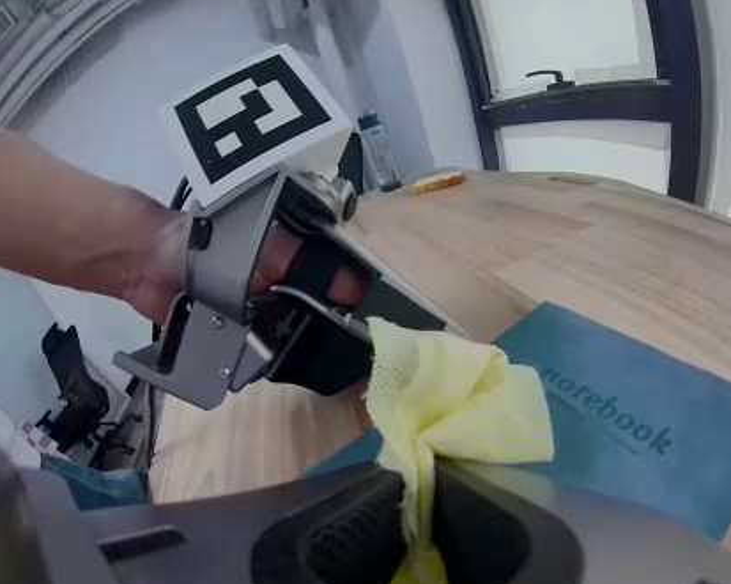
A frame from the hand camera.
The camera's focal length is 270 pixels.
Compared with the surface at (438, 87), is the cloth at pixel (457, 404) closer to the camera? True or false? True
